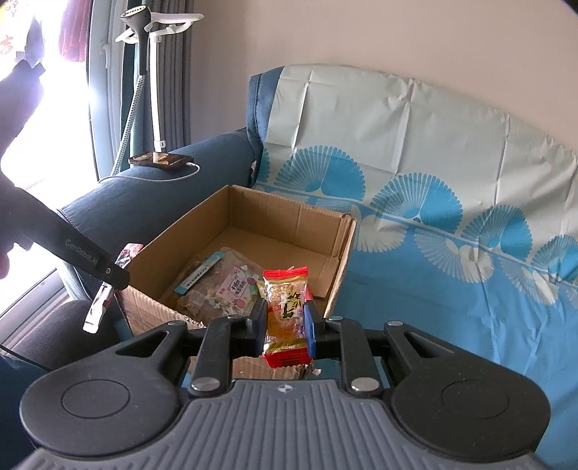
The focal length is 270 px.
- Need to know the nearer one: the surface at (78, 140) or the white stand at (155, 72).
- The white stand at (155, 72).
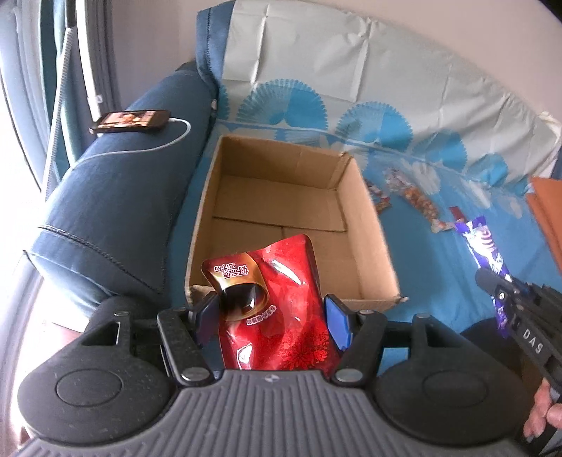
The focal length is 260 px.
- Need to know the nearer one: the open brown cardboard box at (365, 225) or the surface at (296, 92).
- The open brown cardboard box at (365, 225).
